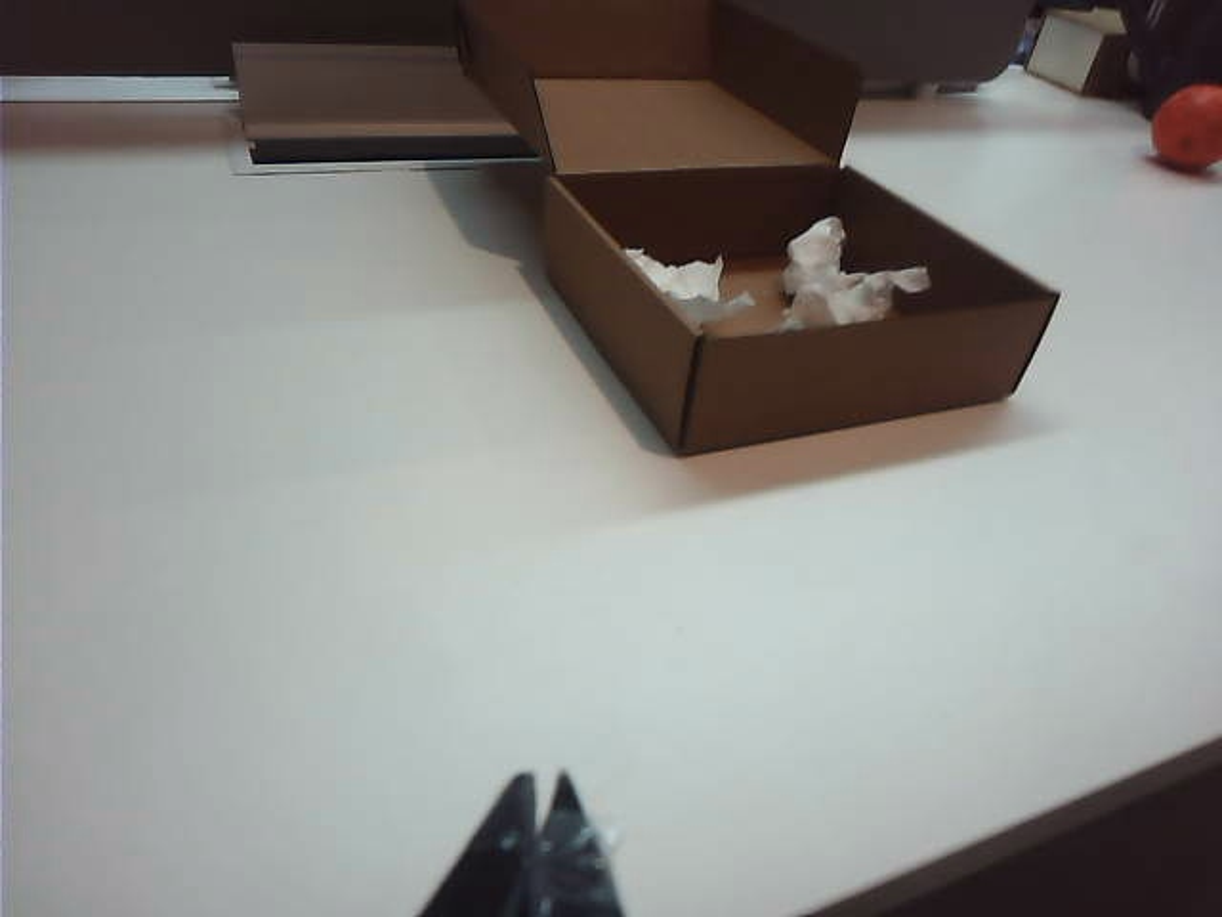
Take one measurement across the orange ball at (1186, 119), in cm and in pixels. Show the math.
Physical span ≈ 7.9 cm
Endpoints: (1186, 86), (1186, 172)
Span in the image = 172 − 86 = 86 px
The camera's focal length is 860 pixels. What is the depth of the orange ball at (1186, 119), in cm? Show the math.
Distance = focal length × physical span / span in the image = 860 × 7.9 / 86 = 79.0 cm
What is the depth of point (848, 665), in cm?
30.9
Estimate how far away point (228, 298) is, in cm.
45.7
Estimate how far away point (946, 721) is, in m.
0.29
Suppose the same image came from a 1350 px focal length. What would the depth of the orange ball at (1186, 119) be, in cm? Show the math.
Distance = focal length × physical span / span in the image = 1350 × 7.9 / 86 = 124.0 cm
